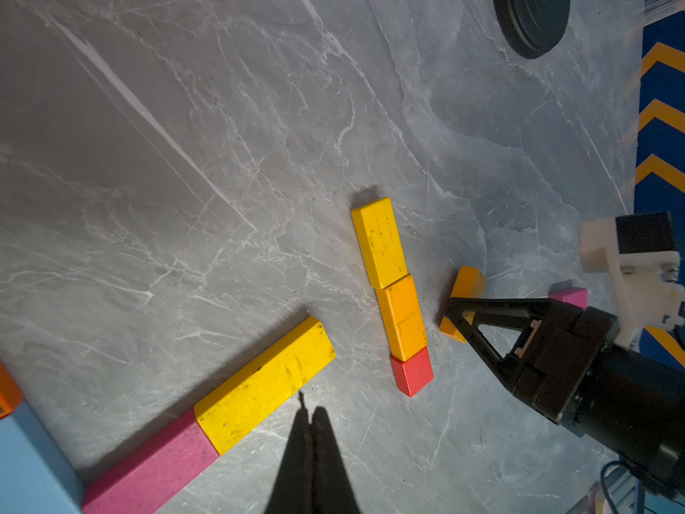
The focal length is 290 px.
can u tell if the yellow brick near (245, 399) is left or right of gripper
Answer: Left
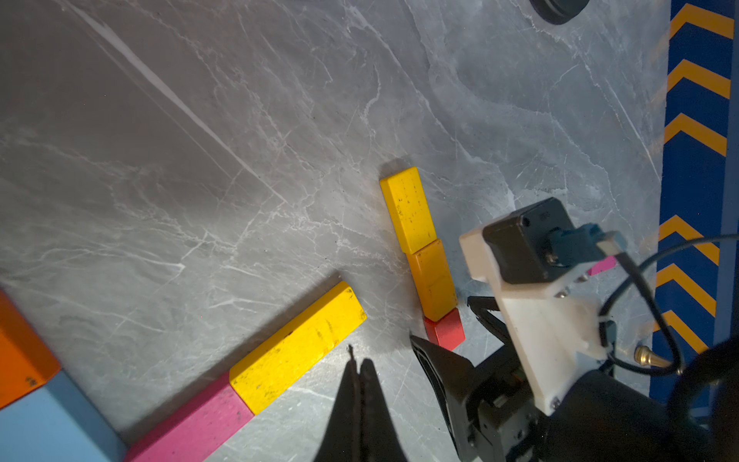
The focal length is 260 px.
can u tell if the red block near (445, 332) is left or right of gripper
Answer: Right
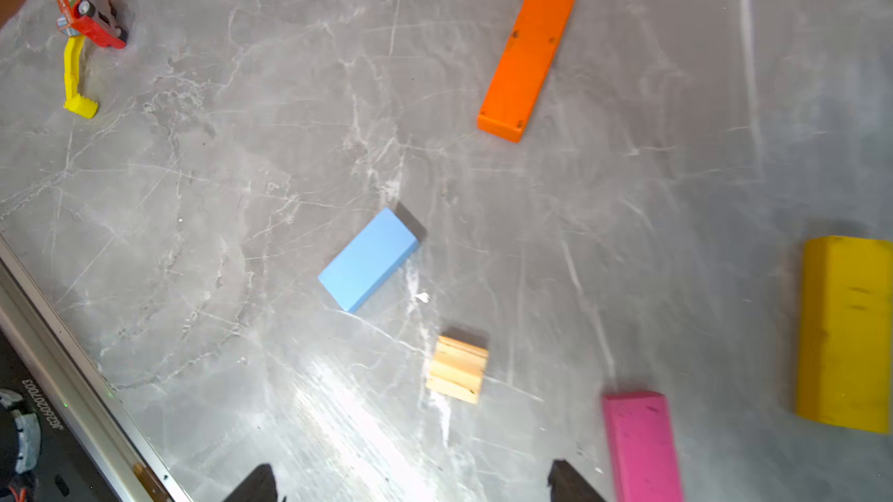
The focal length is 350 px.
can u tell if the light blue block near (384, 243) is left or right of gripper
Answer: Left
